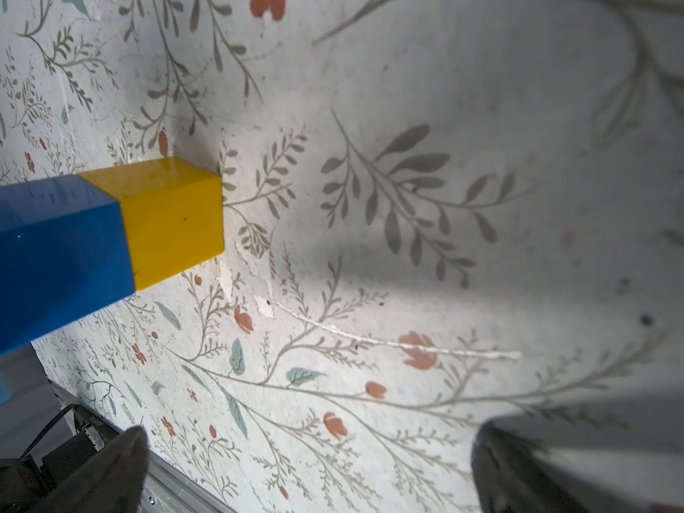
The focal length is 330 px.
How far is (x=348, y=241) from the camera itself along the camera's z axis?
101 mm

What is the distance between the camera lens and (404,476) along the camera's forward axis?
122 millimetres

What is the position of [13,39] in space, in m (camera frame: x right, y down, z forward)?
(-0.205, -0.126, 0.189)

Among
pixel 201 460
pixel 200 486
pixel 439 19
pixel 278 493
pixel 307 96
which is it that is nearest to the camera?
pixel 439 19

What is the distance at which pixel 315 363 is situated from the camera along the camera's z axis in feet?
0.424

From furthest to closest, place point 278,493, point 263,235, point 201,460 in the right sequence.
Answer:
point 201,460
point 278,493
point 263,235

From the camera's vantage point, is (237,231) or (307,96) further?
(237,231)

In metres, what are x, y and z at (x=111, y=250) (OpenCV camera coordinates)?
(-0.072, -0.002, 0.097)

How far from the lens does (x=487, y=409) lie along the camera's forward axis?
0.095m

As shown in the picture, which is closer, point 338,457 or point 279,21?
point 279,21

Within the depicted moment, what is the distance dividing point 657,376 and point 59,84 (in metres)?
0.268

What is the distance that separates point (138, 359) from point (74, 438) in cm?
31.1

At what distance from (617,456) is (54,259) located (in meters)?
0.148

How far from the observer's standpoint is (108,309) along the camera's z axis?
249mm

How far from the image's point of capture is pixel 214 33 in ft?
0.337

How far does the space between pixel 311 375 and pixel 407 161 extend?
0.088m

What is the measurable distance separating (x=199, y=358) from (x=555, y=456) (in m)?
0.168

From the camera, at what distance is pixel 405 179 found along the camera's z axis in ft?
0.280

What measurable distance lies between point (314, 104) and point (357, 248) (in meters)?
0.040

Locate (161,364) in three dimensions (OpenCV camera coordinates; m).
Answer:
(-0.129, 0.071, 0.224)

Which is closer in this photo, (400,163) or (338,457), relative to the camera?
(400,163)

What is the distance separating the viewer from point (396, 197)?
0.290ft

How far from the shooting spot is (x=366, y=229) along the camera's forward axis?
9.7cm
